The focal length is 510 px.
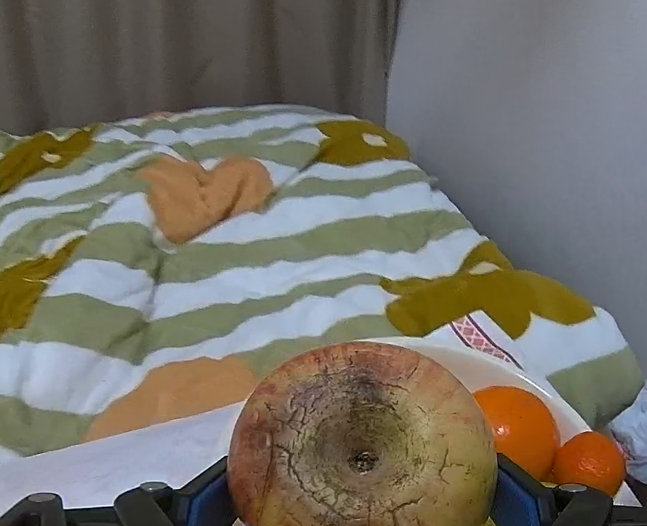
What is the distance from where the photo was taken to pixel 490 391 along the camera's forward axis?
0.238 meters

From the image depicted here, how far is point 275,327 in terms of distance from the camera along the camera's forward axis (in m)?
0.541

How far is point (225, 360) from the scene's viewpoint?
497 millimetres

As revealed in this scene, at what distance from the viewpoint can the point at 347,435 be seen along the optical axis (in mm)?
112

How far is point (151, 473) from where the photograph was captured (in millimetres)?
240

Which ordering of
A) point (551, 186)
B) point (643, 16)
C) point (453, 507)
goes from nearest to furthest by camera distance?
point (453, 507) → point (643, 16) → point (551, 186)

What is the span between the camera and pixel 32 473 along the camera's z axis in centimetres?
24.2

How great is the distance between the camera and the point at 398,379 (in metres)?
0.119

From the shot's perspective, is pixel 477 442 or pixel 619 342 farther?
pixel 619 342

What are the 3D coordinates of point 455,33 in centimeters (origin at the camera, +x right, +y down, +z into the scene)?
(25.8, -48.7, 96.9)

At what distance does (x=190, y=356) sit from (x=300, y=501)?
1.485 ft

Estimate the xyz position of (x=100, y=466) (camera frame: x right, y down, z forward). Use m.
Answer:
(-0.124, 0.105, 0.245)

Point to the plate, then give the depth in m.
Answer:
[560, 402], 0.250 m

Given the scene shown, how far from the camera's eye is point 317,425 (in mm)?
113

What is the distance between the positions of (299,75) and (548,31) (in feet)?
2.443

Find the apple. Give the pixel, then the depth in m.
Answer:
(361, 467), 0.108 m

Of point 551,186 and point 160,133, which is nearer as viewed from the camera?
point 551,186

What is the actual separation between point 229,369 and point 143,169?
475 mm

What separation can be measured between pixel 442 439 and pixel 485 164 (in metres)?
0.938
